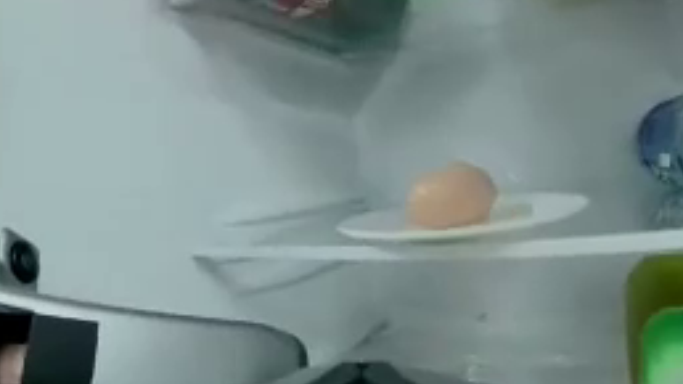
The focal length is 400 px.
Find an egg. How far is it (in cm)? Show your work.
Position in the image: (459, 194)
Endpoints: (409, 195), (496, 195)
Size in pixels = 496 - 409 = 87 px
Real size ≈ 5.3 cm
Depth = focal length × real size / size in pixels = 400 × 5.3 / 87 = 24.4 cm
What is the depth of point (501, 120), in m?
0.44
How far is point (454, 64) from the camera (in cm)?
46.4
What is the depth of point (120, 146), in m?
0.26
